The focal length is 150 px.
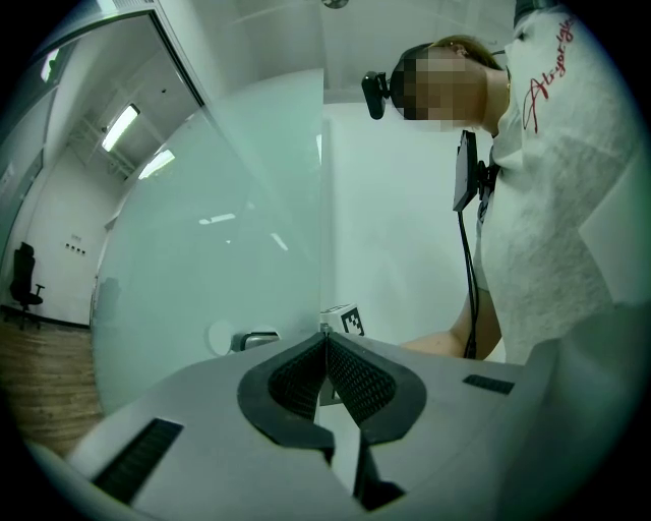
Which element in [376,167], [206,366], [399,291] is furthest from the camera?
[376,167]

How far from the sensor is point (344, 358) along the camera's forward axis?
0.084 metres

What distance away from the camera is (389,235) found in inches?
21.03

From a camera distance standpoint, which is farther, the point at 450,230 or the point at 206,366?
the point at 450,230

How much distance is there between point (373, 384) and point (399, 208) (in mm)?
632

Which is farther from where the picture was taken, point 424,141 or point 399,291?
point 424,141

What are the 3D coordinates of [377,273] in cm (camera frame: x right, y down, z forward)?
(18.0, 4.7, 50.6)

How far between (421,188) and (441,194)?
0.109 m

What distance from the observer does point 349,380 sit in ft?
0.256

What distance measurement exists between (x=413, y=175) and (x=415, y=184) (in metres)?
0.060

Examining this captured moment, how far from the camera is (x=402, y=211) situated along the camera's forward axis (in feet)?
1.835

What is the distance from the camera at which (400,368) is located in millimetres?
59

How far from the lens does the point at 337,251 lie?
53.6cm

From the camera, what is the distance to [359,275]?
511mm

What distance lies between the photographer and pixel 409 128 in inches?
28.96

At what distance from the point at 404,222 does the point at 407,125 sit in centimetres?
80.1

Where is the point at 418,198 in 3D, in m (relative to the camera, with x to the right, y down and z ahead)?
(0.400, -0.259, 0.574)

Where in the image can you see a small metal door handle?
[259,339]
